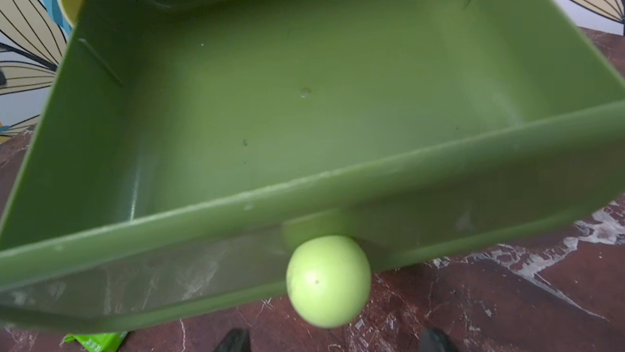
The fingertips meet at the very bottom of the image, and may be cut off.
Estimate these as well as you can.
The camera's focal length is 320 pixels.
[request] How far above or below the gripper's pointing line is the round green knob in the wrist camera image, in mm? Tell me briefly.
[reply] The round green knob is 27 mm up.
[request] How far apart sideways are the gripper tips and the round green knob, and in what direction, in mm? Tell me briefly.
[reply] I'd say 2 mm right.
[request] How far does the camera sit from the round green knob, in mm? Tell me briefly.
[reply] The camera is 82 mm from the round green knob.
